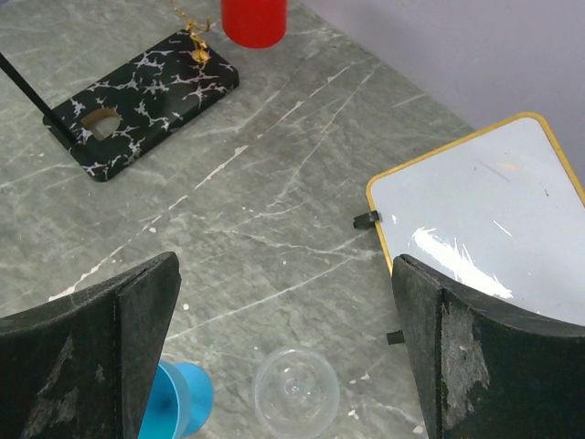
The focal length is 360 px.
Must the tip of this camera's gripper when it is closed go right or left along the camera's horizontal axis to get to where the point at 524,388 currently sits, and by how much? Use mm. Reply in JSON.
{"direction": "right", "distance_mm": 45}

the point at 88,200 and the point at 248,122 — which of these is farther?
the point at 248,122

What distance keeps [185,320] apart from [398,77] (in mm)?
486

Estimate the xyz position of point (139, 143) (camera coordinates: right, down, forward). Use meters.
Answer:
(-0.221, -0.102, 0.494)

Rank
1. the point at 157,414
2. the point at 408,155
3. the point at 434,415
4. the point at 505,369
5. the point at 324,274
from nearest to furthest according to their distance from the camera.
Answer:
the point at 505,369 → the point at 434,415 → the point at 157,414 → the point at 324,274 → the point at 408,155

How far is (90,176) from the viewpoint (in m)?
0.475

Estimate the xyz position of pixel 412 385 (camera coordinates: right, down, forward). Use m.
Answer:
(0.130, 0.193, 0.410)

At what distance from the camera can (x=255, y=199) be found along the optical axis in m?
0.490

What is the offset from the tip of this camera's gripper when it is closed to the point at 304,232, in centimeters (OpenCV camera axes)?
(1.0, 0.4, 32.5)

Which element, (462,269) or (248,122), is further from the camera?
(248,122)

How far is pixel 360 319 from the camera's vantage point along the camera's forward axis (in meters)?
0.435

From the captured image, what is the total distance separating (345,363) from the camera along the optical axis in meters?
0.416

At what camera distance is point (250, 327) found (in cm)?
42.7

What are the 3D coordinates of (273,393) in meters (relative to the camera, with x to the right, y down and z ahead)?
(-0.018, 0.121, 0.245)

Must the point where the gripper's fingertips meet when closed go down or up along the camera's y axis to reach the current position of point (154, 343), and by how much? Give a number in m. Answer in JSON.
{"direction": "down", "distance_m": 0.026}

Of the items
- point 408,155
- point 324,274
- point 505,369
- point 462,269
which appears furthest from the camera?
point 408,155

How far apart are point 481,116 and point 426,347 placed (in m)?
0.512

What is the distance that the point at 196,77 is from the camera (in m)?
0.541

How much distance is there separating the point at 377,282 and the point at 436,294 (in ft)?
1.177

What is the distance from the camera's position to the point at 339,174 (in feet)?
1.674

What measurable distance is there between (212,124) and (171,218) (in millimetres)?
155

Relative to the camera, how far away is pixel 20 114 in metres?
0.526

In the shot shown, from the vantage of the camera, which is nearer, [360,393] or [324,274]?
[360,393]

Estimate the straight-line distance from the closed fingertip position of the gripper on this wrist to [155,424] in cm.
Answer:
29.3

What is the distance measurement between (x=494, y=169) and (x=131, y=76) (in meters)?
0.515

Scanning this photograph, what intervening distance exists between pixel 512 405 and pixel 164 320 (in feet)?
0.359

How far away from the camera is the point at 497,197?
0.390 metres
